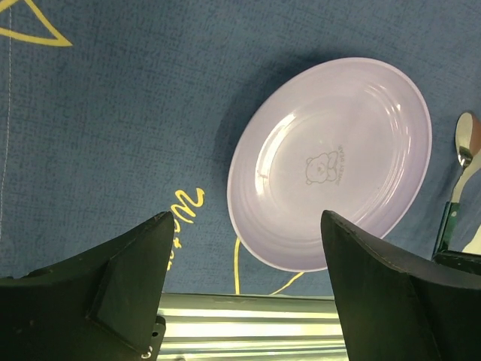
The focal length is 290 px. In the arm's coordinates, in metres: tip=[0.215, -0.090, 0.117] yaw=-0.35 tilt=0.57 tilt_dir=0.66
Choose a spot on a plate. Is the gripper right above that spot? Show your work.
Plate: at (338, 142)
Going straight down, the gripper lands at: (207, 159)
Offset right in the picture ≈ 0.121 m
Offset up in the picture ≈ 0.004 m
Picture right, in the arm's axes = (cos(yaw), sin(yaw)) = (cos(-0.35), sin(-0.35)) = (0.939, -0.343)
Picture up, in the arm's axes = (-sin(yaw), cos(yaw)) = (0.343, 0.939)
Move = offset right × picture right + offset up × picture up = 0.121 × (0.939, -0.343) + 0.004 × (0.343, 0.939) = (0.115, -0.038) m
Target = tip + move = (0.215, -0.090) + (0.115, -0.038) = (0.330, -0.128) m
Length of the move = √(0.115² + (-0.038)²) = 0.121 m
Lined up (within 0.02 m)? 0.121 ≥ 0.02, so no
